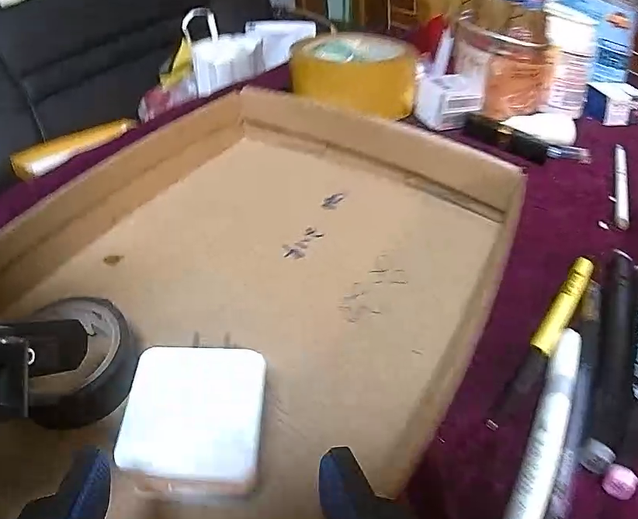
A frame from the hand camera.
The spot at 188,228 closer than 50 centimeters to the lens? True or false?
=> True.
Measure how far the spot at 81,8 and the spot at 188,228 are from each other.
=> 106.8 centimeters.
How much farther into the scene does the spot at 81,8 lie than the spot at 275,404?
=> 79.6 centimeters.
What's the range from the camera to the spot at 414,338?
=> 20.7 centimeters.
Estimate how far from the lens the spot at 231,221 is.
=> 26.6 centimeters.
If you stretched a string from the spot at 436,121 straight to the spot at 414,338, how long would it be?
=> 22.6 centimeters.
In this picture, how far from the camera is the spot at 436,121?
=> 37.1 centimeters.
